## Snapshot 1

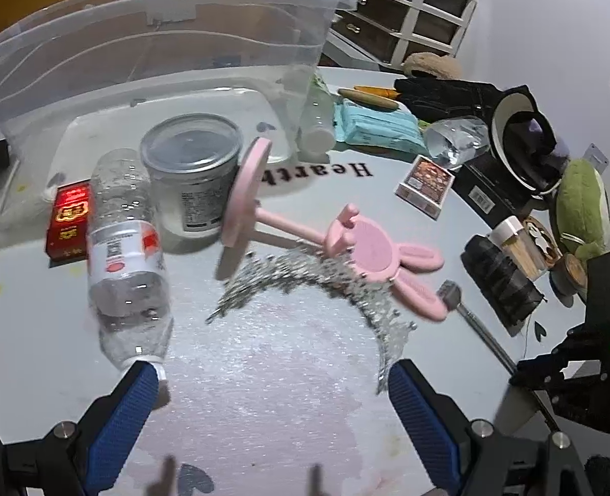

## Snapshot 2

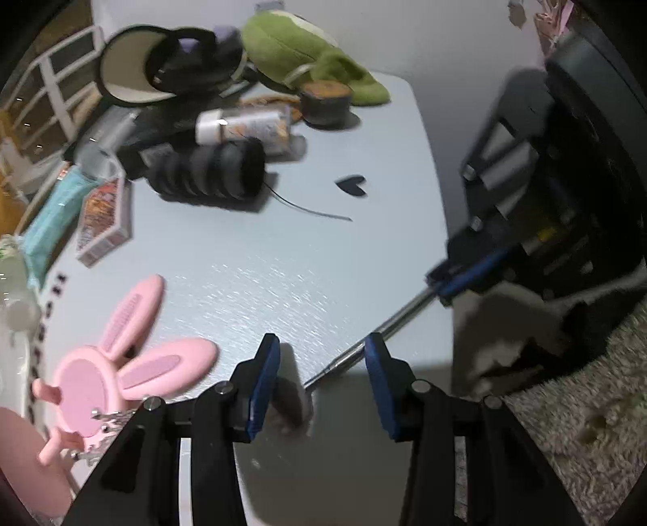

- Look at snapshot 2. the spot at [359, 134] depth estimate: 22.6 centimetres
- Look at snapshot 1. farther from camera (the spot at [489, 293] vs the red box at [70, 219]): the spot at [489, 293]
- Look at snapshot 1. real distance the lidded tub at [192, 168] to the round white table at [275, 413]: 19.4 centimetres
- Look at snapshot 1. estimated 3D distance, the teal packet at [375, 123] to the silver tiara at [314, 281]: 24.6 centimetres
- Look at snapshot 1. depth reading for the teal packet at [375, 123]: 39.4 centimetres
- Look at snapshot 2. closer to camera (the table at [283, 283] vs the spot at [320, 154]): the table at [283, 283]
